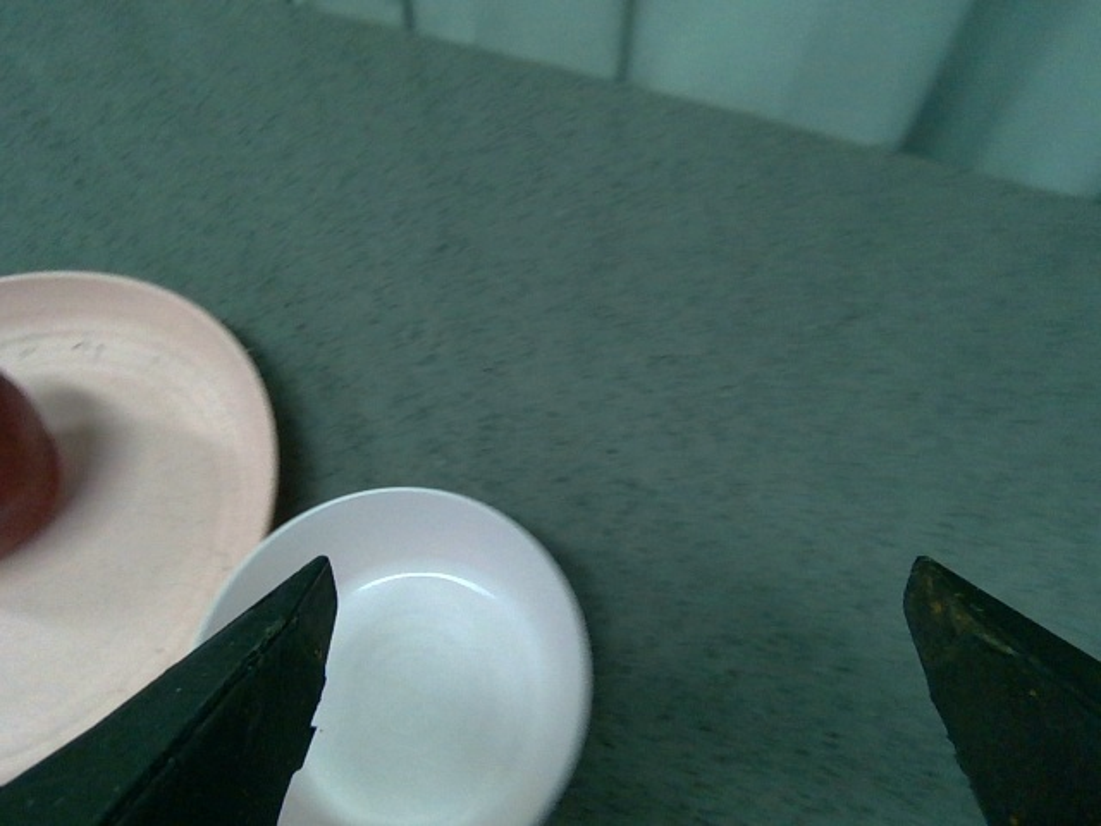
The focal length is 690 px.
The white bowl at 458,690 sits 0.243 m from the camera.
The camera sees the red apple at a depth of 0.247 m.
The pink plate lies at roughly 0.298 m from the camera.
